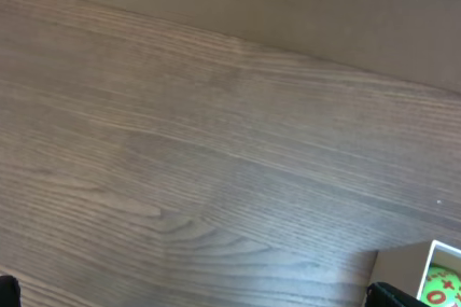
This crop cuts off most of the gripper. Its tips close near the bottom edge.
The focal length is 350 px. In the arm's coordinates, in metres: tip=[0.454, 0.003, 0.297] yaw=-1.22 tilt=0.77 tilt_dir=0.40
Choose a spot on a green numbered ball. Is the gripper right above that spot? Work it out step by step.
Green numbered ball: at (447, 295)
Spot straight below the gripper: (206, 287)
Offset right in the image ≈ 0.215 m
Offset up in the image ≈ -0.005 m
Image right, in the arm's axes = (cos(yaw), sin(yaw)) = (cos(-1.22), sin(-1.22)) = (0.344, -0.939)
Image up, in the arm's axes = (-sin(yaw), cos(yaw)) = (0.939, 0.344)
Move = offset right × image right + offset up × image up = 0.215 × (0.344, -0.939) + (-0.005) × (0.939, 0.344) = (0.069, -0.204) m
New position = tip + move = (0.454, 0.003) + (0.069, -0.204) = (0.523, -0.201) m
Distance to move = √(0.069² + (-0.204)²) = 0.215 m
Lined up (within 0.02 m)? 0.215 ≥ 0.02, so no
